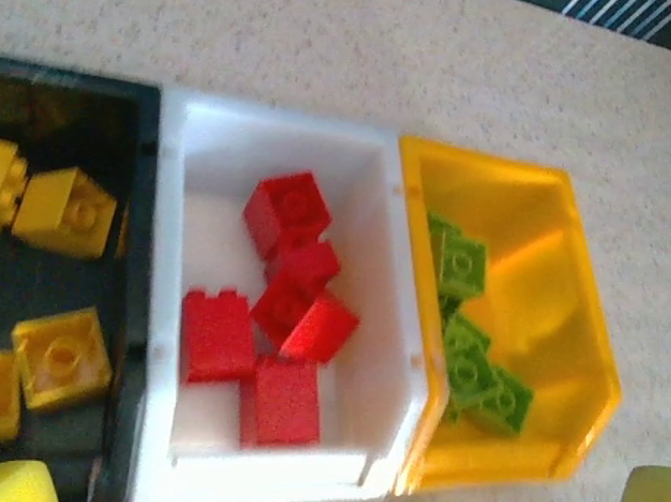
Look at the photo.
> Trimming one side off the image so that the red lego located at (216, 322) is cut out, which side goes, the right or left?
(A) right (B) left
(B) left
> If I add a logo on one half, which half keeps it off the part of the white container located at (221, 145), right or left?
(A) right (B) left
(A) right
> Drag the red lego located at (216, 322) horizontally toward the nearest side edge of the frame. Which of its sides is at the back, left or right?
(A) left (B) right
(B) right
